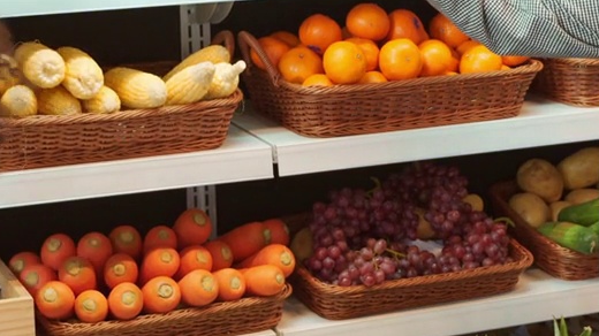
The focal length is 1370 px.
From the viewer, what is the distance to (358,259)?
2957 mm

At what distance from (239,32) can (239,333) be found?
2.31 ft

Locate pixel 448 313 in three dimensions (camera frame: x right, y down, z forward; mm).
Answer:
(326, 318, 3005)

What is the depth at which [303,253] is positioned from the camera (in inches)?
125

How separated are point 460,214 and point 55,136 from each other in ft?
3.19

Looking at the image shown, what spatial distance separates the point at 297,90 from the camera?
9.25ft

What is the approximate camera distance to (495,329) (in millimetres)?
3365

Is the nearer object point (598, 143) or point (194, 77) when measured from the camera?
point (194, 77)

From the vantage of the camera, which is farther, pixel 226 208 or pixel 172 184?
pixel 226 208

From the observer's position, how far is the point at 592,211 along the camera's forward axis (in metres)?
3.20

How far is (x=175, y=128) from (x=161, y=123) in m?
0.03

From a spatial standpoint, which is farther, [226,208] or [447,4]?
[226,208]

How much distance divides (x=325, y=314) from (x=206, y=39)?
70 centimetres

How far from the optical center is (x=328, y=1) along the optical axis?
3339 mm

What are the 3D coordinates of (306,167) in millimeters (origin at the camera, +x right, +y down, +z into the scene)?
(15, -2, 2845)

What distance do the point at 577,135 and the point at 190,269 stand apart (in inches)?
36.5

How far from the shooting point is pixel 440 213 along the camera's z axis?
311 centimetres

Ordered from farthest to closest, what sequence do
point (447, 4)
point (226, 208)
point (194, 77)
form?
point (226, 208) > point (194, 77) > point (447, 4)

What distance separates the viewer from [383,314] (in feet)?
9.77

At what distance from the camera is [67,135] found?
104 inches

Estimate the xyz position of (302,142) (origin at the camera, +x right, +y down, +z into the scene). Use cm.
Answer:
(1, -5, 284)

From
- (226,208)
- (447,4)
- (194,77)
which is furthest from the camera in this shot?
(226,208)

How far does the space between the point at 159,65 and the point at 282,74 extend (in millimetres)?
316
